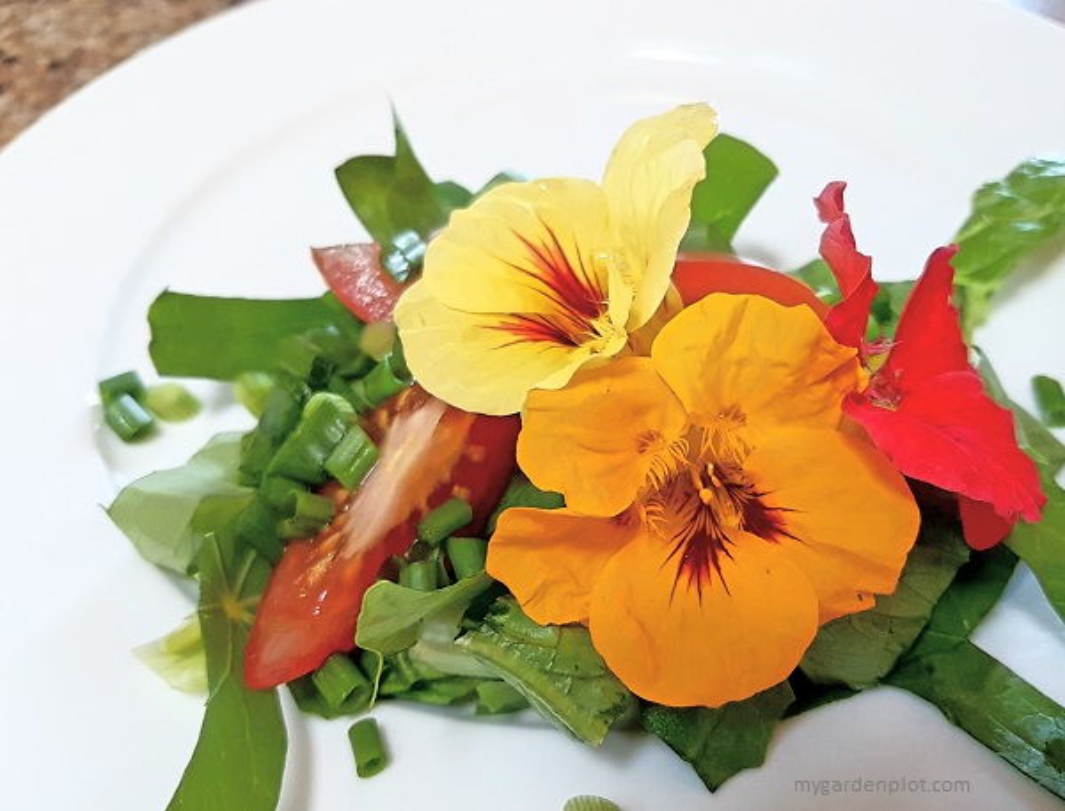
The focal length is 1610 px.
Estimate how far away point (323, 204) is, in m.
0.295
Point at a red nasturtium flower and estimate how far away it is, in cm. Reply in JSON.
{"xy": [930, 393], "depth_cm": 20.1}
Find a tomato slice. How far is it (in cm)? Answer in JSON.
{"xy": [377, 529], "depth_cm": 23.2}
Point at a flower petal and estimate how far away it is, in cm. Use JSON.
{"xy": [702, 622], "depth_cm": 19.8}
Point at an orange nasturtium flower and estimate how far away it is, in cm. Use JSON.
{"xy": [705, 503], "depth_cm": 20.4}
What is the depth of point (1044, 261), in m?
0.263
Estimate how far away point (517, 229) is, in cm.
21.7
